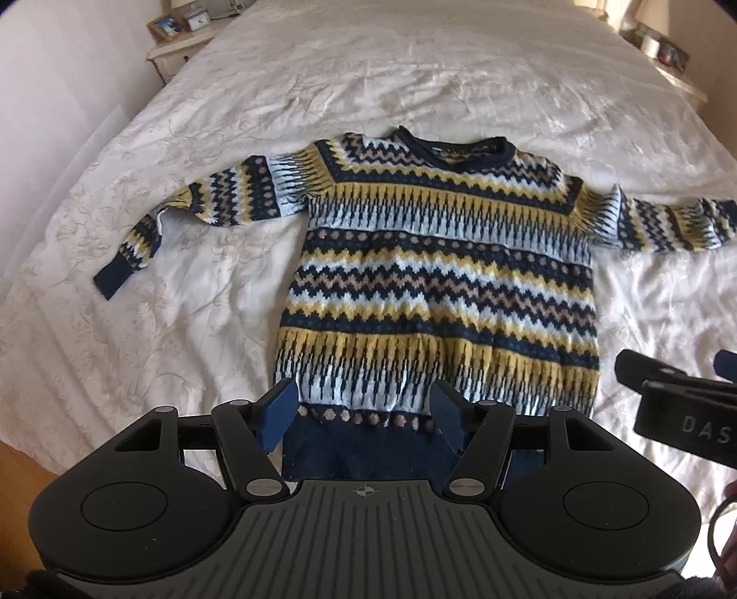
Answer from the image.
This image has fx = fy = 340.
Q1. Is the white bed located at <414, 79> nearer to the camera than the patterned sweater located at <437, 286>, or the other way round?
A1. the patterned sweater

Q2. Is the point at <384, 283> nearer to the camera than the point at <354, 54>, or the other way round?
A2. the point at <384, 283>

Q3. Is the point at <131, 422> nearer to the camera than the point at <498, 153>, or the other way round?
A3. the point at <131, 422>

